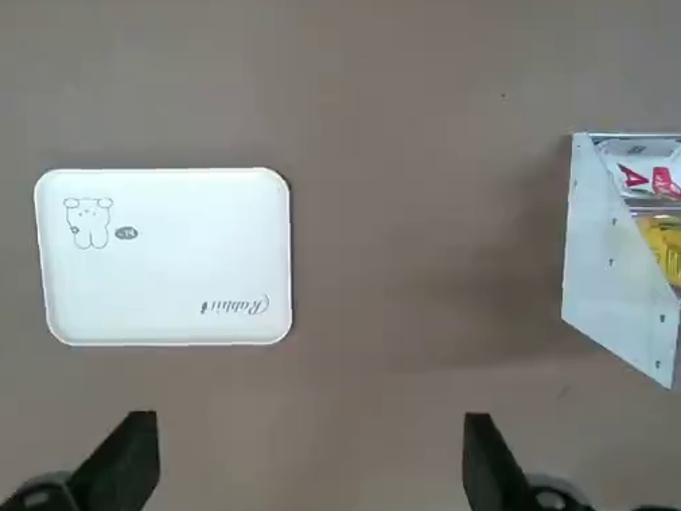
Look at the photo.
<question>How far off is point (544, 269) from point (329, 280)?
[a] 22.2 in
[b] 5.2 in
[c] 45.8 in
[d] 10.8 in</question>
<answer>[d]</answer>
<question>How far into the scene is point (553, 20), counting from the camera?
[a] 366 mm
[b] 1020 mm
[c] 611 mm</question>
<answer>[c]</answer>
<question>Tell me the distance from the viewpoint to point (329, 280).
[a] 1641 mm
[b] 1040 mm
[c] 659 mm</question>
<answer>[c]</answer>
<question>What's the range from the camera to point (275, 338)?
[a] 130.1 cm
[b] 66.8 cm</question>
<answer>[b]</answer>
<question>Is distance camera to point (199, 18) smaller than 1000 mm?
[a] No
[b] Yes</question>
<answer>[b]</answer>
